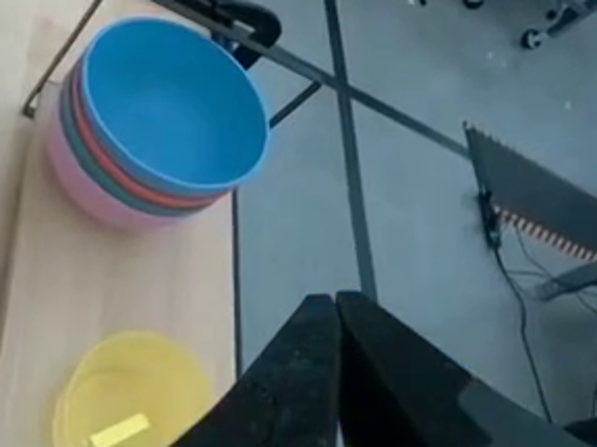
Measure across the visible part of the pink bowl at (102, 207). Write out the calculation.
Physical size ≈ 10.4 cm
Opposite edges: (43, 141), (148, 229)
Size in the image = sqrt((148 - 43)^2 + (229 - 141)^2) = 137 px
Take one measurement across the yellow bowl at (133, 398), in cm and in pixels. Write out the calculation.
Physical size ≈ 10.5 cm
Opposite edges: (61, 394), (210, 394)
Size in the image = 210 - 61 = 149 px
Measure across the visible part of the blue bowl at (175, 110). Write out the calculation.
Physical size ≈ 14.8 cm
Opposite edges: (98, 34), (243, 179)
Size in the image = sqrt((243 - 98)^2 + (179 - 34)^2) = 205 px
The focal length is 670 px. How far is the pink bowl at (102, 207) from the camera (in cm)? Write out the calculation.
Distance from the camera = focal length * physical size / size in the image = 670 * 10.4 / 137 = 50.9 cm
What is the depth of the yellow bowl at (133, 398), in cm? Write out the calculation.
Distance from the camera = focal length * physical size / size in the image = 670 * 10.5 / 149 = 47.2 cm
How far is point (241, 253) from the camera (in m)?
1.869
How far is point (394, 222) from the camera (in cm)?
236.1
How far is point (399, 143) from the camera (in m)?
2.620
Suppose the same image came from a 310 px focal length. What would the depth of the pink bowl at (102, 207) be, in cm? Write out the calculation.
Distance from the camera = focal length * physical size / size in the image = 310 * 10.4 / 137 = 23.5 cm
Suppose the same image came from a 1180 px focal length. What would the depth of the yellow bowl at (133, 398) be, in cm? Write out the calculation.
Distance from the camera = focal length * physical size / size in the image = 1180 * 10.5 / 149 = 83.2 cm
